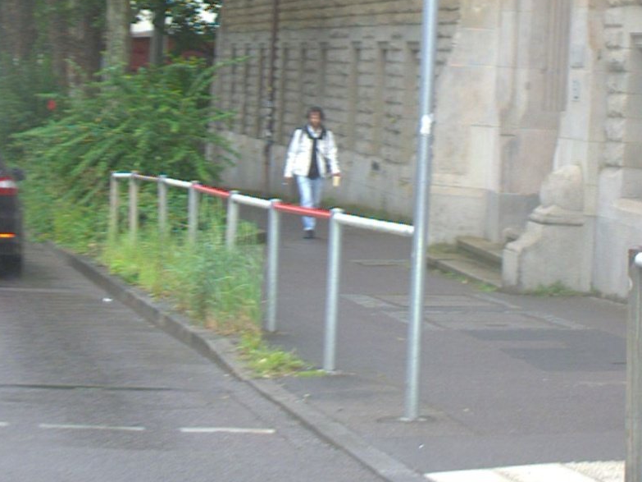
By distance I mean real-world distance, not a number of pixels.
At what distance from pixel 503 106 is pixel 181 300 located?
6.58 meters

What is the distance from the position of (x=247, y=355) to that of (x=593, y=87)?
10386mm

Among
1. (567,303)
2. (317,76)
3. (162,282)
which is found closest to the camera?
(567,303)

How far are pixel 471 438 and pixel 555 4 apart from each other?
569 inches

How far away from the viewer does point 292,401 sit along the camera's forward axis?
623 inches

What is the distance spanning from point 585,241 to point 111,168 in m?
12.7

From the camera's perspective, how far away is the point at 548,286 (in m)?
24.2

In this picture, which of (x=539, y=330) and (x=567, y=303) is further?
(x=567, y=303)

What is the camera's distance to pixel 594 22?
91.5ft

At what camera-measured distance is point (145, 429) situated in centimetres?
1419

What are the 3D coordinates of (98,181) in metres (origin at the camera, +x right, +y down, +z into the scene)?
(-2.87, -0.76, 36.33)

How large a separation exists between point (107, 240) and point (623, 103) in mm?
10505

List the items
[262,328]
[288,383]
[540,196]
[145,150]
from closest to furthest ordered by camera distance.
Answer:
[288,383], [262,328], [540,196], [145,150]

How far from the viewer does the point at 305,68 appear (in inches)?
2181

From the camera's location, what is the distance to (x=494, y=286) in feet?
84.4

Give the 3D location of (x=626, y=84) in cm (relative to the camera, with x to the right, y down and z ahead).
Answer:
(260, -133, 2422)

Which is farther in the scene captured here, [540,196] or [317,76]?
[317,76]

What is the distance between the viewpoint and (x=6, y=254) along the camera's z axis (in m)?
27.9

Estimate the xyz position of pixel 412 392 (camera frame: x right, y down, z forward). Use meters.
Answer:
(0.52, 0.85, 16.08)

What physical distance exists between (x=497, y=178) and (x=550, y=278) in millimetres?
4445

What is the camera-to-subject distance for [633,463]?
12436 millimetres

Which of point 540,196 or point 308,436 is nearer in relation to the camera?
point 308,436

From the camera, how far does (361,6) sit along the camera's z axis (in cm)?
4751
